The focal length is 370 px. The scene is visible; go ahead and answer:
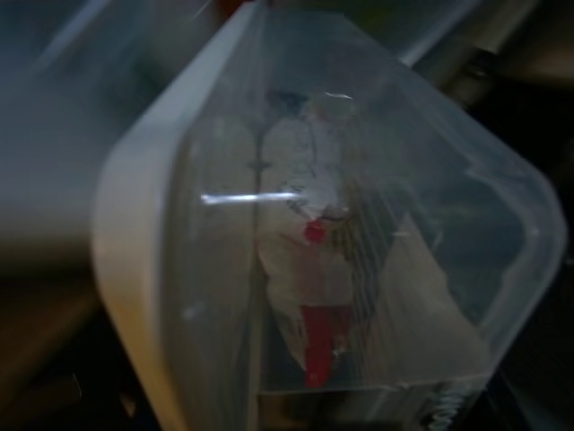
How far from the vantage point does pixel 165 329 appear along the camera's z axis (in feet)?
0.30

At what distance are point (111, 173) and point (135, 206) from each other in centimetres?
2.0

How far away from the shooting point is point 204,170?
0.11 meters

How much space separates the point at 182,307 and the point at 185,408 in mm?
32

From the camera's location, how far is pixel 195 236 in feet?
0.34

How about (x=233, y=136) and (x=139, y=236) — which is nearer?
(x=139, y=236)

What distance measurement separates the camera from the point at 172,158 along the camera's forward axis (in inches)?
3.79

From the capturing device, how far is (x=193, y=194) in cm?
10.4

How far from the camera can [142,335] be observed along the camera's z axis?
91 mm

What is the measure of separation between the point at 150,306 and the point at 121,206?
0.092 feet

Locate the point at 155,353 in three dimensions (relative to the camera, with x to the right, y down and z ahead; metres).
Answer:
(-0.035, 0.035, 0.093)

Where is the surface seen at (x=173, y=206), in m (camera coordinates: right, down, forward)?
(-0.030, -0.002, 0.094)

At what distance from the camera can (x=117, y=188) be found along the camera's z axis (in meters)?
0.10

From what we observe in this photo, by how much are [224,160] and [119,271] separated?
0.170 ft

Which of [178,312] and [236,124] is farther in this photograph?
[236,124]

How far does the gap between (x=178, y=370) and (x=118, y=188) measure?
0.173 feet

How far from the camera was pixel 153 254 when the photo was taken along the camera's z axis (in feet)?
0.29

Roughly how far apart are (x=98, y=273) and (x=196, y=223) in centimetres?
2.9

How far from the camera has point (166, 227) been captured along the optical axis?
91 millimetres

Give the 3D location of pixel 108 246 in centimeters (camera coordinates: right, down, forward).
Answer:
(-4.8, 0.8, 9.5)

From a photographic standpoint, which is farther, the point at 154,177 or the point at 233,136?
the point at 233,136
